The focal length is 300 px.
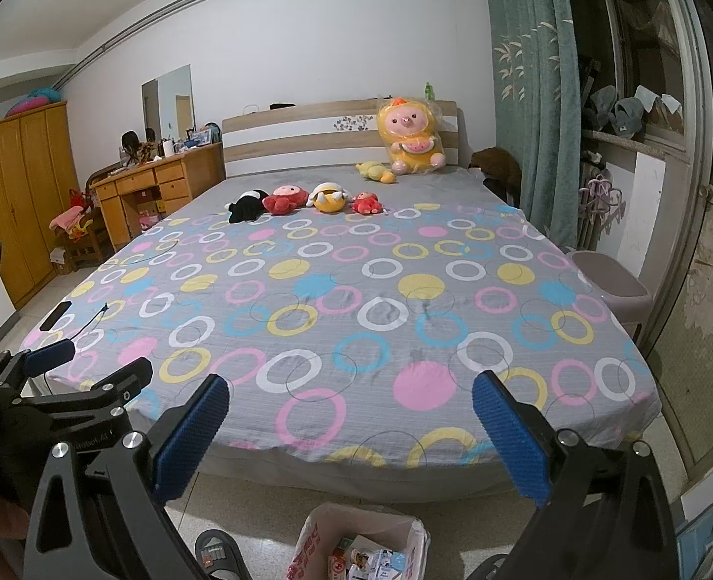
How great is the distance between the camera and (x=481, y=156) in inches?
65.75

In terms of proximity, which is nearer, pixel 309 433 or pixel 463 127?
pixel 309 433

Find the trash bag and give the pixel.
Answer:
[358, 562]

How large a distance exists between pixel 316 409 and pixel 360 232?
2.279ft

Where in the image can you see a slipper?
(218,555)

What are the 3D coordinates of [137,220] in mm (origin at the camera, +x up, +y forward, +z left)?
(611, 2099, 1910)

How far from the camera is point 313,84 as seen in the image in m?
1.847

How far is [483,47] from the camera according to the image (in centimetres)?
150.3

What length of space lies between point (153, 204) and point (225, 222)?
142.9 centimetres

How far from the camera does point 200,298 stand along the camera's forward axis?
0.711 m

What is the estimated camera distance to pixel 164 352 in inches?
21.08

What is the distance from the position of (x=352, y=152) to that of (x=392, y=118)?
17.14 inches

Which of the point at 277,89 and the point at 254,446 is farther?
the point at 277,89

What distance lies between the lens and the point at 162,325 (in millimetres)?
616

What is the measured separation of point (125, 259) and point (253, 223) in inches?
23.24

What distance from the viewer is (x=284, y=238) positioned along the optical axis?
101.0 centimetres

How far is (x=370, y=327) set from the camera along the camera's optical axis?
0.589 meters

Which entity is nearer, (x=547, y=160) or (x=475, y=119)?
(x=547, y=160)

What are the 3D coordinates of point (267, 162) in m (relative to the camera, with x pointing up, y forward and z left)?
(0.969, 2.094, 0.672)
